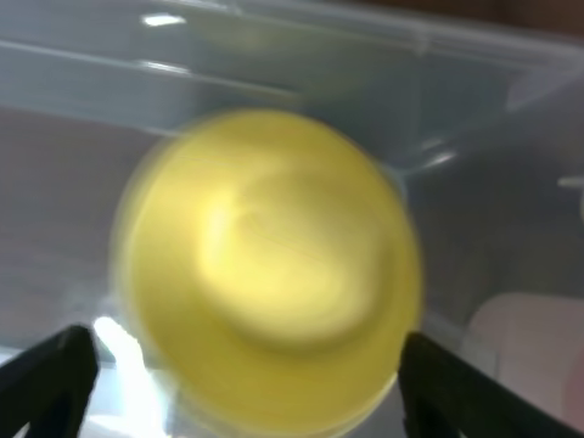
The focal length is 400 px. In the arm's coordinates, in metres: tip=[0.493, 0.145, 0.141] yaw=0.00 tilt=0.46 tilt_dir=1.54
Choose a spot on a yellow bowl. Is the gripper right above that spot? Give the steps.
Yellow bowl: at (268, 271)
Going straight down, the gripper lands at: (240, 301)
Error right in the picture ≈ 0.013 m
Error up in the picture ≈ 0.014 m
Picture right, in the arm's axes = (cos(yaw), sin(yaw)) = (cos(0.00), sin(0.00)) = (1.000, 0.000)
Picture up, in the arm's axes = (-sin(yaw), cos(yaw)) = (0.000, 1.000)
Move = error right · picture right + error up · picture up = 0.013 · (1.000, 0.000) + 0.014 · (0.000, 1.000) = (0.013, 0.014) m
Goal = tip + move = (0.493, 0.145) + (0.013, 0.014) = (0.506, 0.159) m
Length of the move = √(0.013² + 0.014²) = 0.019 m
Lined up (within 0.02 m)? 0.019 < 0.02, so yes
